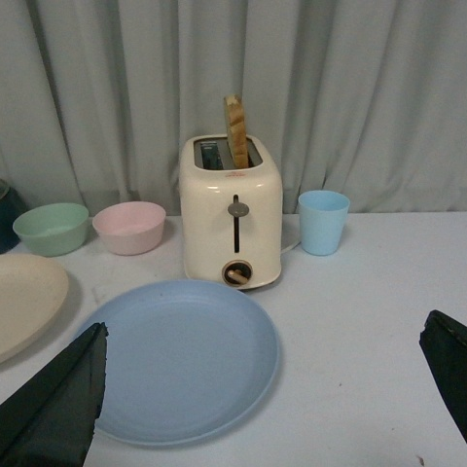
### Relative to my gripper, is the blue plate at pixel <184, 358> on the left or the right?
Left

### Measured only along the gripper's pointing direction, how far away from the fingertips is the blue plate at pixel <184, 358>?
Approximately 22.4 cm

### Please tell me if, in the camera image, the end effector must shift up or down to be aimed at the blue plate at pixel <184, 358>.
Down

